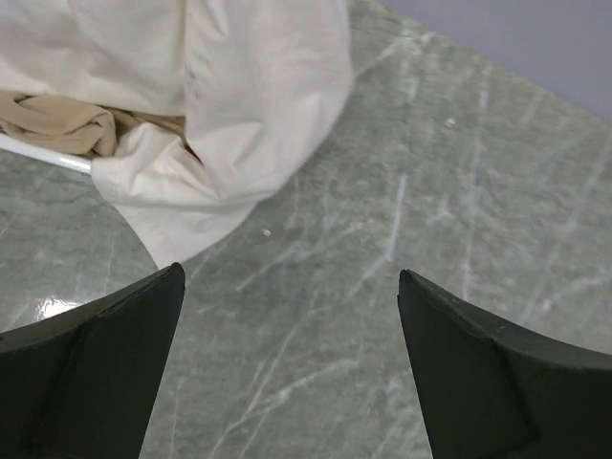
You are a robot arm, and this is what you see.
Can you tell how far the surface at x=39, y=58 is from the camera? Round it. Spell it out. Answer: twenty-three centimetres
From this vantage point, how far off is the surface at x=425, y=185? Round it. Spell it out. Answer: forty-four centimetres
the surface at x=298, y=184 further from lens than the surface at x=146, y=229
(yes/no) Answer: yes
